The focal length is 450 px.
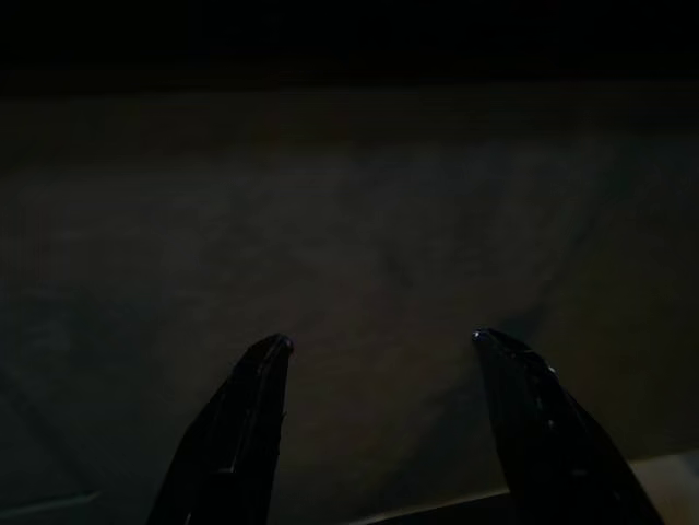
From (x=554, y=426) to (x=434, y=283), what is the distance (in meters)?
0.33

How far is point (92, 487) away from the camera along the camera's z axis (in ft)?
1.71

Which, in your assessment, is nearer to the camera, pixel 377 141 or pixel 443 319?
pixel 377 141

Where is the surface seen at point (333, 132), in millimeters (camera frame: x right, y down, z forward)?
(-12, -83, 291)

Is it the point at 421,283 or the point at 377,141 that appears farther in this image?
the point at 421,283

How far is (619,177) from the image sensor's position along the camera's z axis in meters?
0.37

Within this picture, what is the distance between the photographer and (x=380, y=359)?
18.53 inches

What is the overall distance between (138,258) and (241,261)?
7.6cm

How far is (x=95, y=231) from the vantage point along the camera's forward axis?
12.05 inches

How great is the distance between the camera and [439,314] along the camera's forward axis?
0.44m

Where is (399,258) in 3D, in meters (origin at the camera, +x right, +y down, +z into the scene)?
(0.041, 0.000, 0.380)

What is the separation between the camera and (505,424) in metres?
0.10

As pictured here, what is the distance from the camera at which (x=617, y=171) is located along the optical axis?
1.189 feet

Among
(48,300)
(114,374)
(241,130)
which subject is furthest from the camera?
(114,374)

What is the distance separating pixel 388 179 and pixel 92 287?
0.791 ft

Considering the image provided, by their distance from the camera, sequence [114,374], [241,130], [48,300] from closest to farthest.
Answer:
[241,130] → [48,300] → [114,374]

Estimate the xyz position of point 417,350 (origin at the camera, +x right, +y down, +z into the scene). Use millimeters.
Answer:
(71, 99, 473)

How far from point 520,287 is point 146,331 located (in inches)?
13.85

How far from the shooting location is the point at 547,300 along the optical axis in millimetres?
460

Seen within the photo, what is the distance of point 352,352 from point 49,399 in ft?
0.95

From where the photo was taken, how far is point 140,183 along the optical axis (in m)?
0.29

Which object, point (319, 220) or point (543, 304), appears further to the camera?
point (543, 304)
